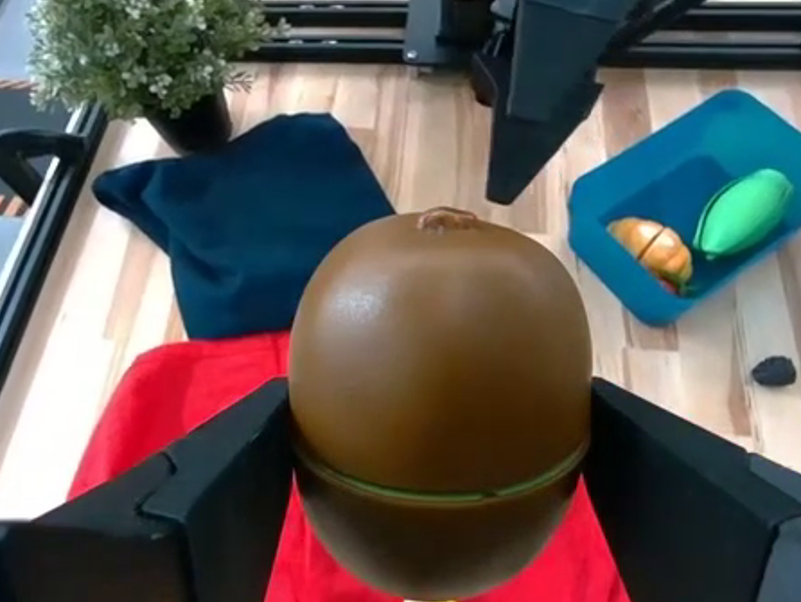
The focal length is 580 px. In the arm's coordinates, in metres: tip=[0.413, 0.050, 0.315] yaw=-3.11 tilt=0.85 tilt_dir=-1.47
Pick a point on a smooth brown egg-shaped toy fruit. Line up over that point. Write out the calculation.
Smooth brown egg-shaped toy fruit: at (439, 340)
Going straight down, the gripper lands at: (447, 408)
Error right in the image ~ -0.001 m
Error up in the image ~ -0.002 m
Image right, in the arm's axes = (cos(yaw), sin(yaw)) = (cos(-3.11), sin(-3.11)) = (-1.000, -0.032)
Image up, in the arm's axes = (-sin(yaw), cos(yaw)) = (0.032, -1.000)
Move = error right * image right + error up * image up = -0.001 * (-1.000, -0.032) + (-0.002) * (0.032, -1.000) = (0.001, 0.002) m
New position = tip + move = (0.413, 0.050) + (0.001, 0.002) = (0.414, 0.052) m
Length of the move = sqrt(0.001**2 + 0.002**2) = 0.002 m
Lined up to begin with (within 0.02 m)? 0.002 < 0.02, so yes
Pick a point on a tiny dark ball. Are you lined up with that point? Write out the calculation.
Tiny dark ball: at (774, 372)
Going straight down, the gripper lands at: (447, 408)
Error right in the image ~ 0.244 m
Error up in the image ~ 0.124 m
Image right, in the arm's axes = (cos(yaw), sin(yaw)) = (cos(-3.11), sin(-3.11)) = (-1.000, -0.032)
Image up, in the arm's axes = (-sin(yaw), cos(yaw)) = (0.032, -1.000)
Move = error right * image right + error up * image up = 0.244 * (-1.000, -0.032) + 0.124 * (0.032, -1.000) = (-0.240, -0.132) m
New position = tip + move = (0.413, 0.050) + (-0.240, -0.132) = (0.173, -0.082) m
Length of the move = sqrt((-0.240)**2 + (-0.132)**2) = 0.274 m
Lined up (within 0.02 m)? 0.274 >= 0.02, so no
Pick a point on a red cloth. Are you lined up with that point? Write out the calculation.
Red cloth: at (187, 380)
Going straight down, the gripper lands at: (447, 408)
Error right in the image ~ -0.203 m
Error up in the image ~ 0.135 m
Image right, in the arm's axes = (cos(yaw), sin(yaw)) = (cos(-3.11), sin(-3.11)) = (-1.000, -0.032)
Image up, in the arm's axes = (-sin(yaw), cos(yaw)) = (0.032, -1.000)
Move = error right * image right + error up * image up = -0.203 * (-1.000, -0.032) + 0.135 * (0.032, -1.000) = (0.207, -0.129) m
New position = tip + move = (0.413, 0.050) + (0.207, -0.129) = (0.620, -0.079) m
Length of the move = sqrt(0.207**2 + (-0.129)**2) = 0.244 m
Lined up (within 0.02 m)? 0.244 >= 0.02, so no
